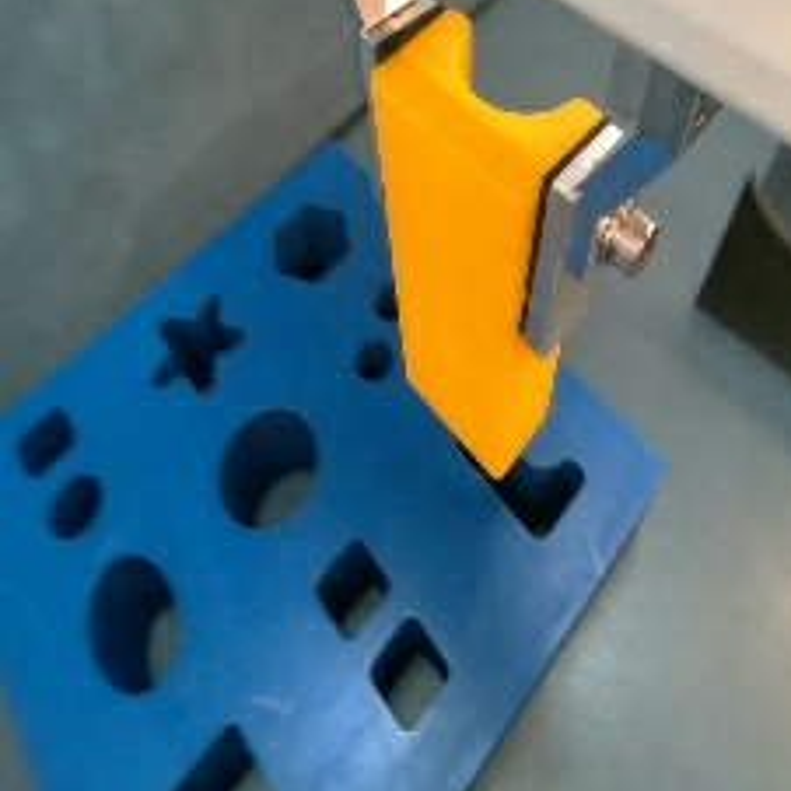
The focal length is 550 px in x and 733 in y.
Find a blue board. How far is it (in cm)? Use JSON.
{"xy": [246, 460], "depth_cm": 25.9}
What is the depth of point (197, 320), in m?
0.28
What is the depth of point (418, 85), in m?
0.13
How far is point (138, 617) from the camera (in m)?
0.25
